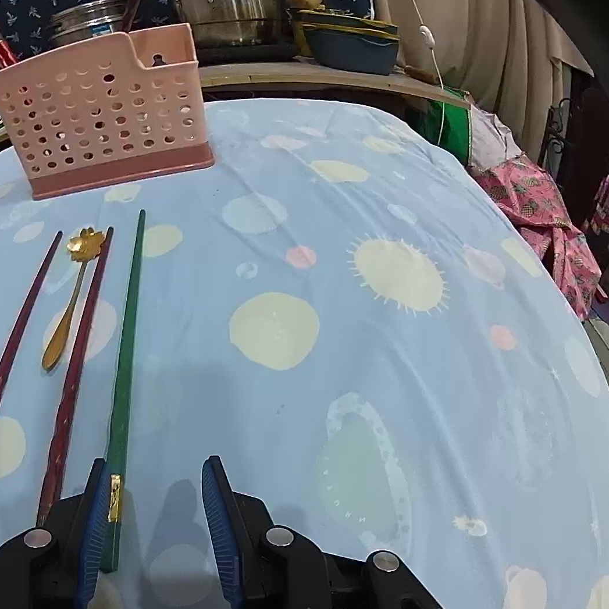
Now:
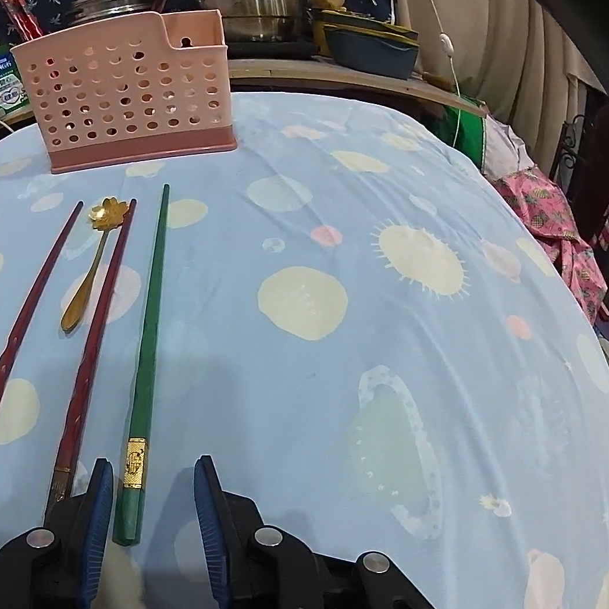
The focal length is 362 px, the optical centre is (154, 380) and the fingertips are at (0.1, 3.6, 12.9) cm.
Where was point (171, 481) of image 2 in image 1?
[163, 497]
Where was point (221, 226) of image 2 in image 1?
[196, 253]
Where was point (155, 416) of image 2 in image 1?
[130, 453]
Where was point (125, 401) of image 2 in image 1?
[103, 438]
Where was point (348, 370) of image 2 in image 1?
[317, 399]
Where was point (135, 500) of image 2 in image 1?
[112, 533]
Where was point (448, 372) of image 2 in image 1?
[422, 394]
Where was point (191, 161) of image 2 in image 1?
[169, 181]
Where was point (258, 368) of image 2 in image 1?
[228, 401]
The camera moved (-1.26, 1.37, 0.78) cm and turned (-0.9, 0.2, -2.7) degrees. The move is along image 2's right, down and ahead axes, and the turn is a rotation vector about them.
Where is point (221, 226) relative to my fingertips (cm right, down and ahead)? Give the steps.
In image 1: (196, 253)
Lens distortion: too large to triangulate
Depth: about 20.5 cm
Right of the camera: about 4.1 cm
Down from the camera: about -9.5 cm
Offset = (right, down, depth) - fingertips = (4.1, -9.5, 20.5) - (0.1, 3.6, 12.9) = (4.0, -13.1, 7.6) cm
Between the fingers? no
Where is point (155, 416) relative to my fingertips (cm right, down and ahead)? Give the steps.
In image 1: (130, 453)
Lens distortion: small
Without the rotation = (130, 453) rotated by (0.9, -0.2, 2.7) degrees = (126, 446)
Disparity in y = 446 - 416 = 30 px
Pixels from centre = 446 - 380 = 66 px
Depth = (focal length * move down - pixels from centre * move ahead) / disparity = (362 * 1.37 - 66 * 0.78) / 30 = (495.94 - 51.48) / 30 = 444.46 / 30 = 14.8 cm
Right of the camera = (x - centre x) * depth / focal length = (155 - 154) * 14.8 / 362 = 0.0 cm
Down from the camera = (y - centre y) * depth / focal length = (416 - 380) * 14.8 / 362 = 1.5 cm
Offset = (right, down, depth) - fingertips = (0.0, 1.5, 14.8) - (0.1, 3.6, 12.9) = (-0.1, -2.1, 1.9) cm
Between the fingers? no
